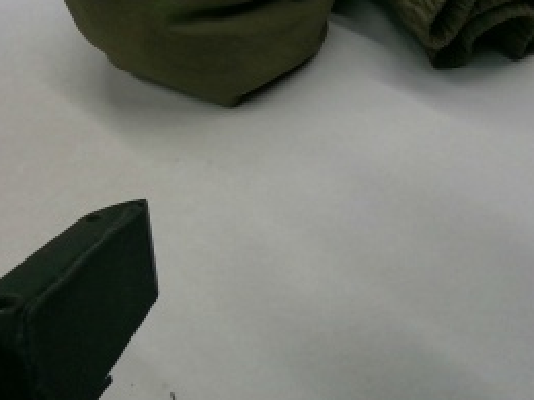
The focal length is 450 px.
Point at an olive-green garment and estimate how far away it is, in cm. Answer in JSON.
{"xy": [200, 11], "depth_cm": 16.6}
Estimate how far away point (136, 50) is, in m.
0.177
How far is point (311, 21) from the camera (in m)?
0.200
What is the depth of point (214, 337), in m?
0.132
